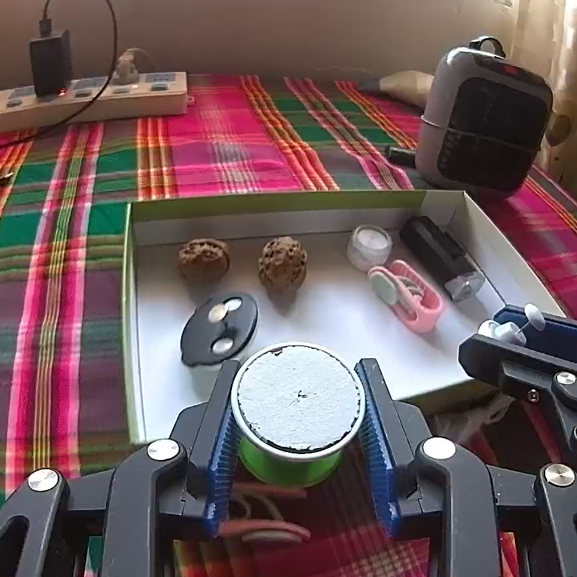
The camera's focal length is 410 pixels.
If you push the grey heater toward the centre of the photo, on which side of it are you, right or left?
right
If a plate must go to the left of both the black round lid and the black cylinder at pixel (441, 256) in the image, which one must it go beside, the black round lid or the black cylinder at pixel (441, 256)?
the black round lid
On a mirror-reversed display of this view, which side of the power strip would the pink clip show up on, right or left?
left
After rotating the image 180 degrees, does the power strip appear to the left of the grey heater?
no
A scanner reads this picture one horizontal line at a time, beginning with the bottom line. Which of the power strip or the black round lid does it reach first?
the black round lid
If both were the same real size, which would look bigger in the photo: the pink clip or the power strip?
the pink clip
